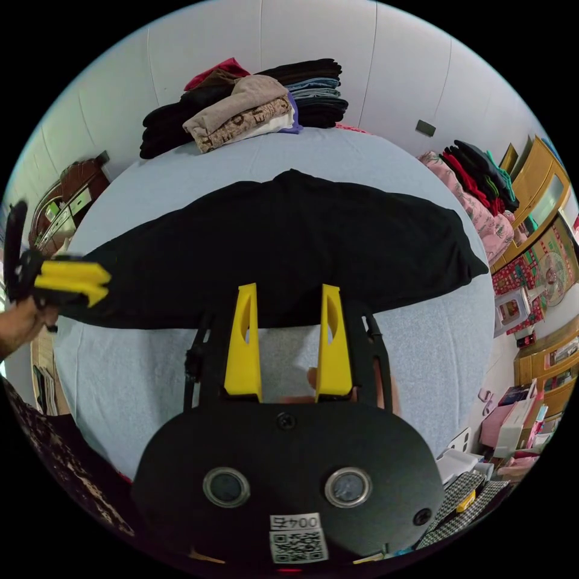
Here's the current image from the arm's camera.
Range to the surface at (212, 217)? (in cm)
22.2
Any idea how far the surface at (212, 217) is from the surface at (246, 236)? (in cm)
7.3
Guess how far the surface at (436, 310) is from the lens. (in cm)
19.0
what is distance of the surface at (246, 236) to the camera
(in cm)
20.8
